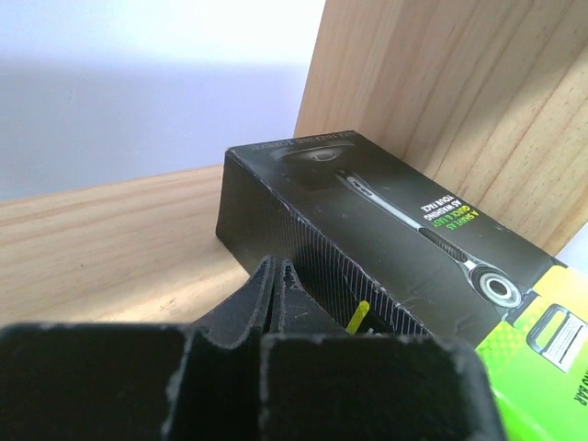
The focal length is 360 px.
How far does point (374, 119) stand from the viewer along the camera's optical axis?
0.780 ft

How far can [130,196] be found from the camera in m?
0.209

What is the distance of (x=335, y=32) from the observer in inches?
9.61

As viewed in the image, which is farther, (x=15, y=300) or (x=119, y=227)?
(x=119, y=227)

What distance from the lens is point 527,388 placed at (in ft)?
0.338

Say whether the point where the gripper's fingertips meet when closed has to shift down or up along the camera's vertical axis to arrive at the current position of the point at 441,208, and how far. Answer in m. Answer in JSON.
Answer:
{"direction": "up", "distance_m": 0.025}

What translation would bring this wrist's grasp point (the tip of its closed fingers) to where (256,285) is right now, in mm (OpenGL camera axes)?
(-5, -1, 41)

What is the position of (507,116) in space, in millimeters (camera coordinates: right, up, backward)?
(108, 54, -179)

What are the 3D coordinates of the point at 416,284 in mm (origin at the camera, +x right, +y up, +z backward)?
(44, -22, -128)

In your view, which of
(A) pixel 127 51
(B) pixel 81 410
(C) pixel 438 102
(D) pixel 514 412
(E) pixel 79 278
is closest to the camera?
(B) pixel 81 410

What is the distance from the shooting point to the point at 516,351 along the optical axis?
0.113 metres

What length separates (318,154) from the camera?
0.195 meters

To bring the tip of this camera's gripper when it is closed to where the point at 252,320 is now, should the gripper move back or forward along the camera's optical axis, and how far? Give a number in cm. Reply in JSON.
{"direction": "back", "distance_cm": 6.7}

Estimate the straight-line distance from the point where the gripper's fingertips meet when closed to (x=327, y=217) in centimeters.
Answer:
2.9

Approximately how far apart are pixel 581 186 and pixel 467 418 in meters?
0.184

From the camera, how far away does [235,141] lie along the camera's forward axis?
489mm

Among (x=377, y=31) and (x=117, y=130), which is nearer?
(x=377, y=31)

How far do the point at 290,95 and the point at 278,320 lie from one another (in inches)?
18.76

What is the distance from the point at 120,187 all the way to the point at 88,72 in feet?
0.592

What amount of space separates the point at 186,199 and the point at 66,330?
193 millimetres

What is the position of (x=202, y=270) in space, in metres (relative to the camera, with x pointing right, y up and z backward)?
(-0.044, -0.024, -0.178)

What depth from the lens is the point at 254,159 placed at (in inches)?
6.88

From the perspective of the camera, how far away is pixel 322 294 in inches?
5.74

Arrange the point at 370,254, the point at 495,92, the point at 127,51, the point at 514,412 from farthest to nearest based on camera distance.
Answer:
1. the point at 127,51
2. the point at 495,92
3. the point at 370,254
4. the point at 514,412

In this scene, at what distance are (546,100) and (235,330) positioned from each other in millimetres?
178

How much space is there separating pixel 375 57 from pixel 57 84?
273 millimetres

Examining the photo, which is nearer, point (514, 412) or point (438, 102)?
point (514, 412)
